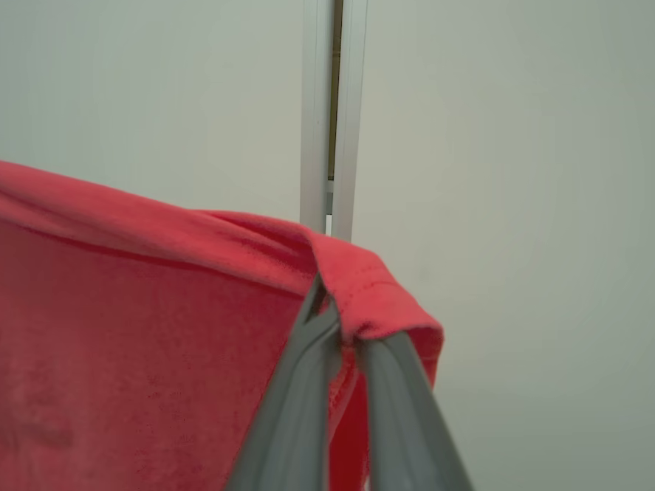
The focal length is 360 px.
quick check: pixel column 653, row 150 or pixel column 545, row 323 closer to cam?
pixel column 653, row 150
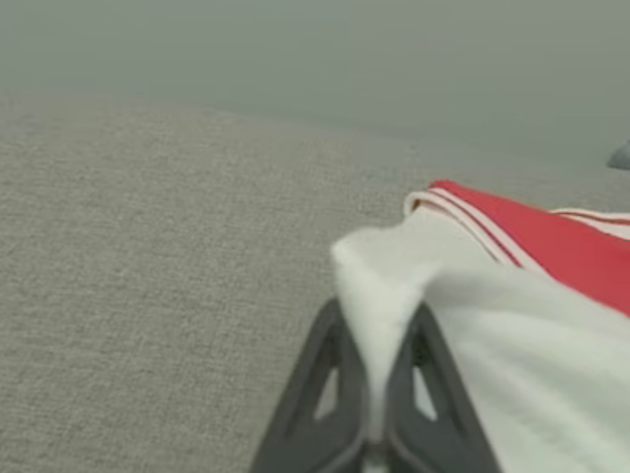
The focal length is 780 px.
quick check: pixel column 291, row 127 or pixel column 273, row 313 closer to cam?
pixel column 273, row 313
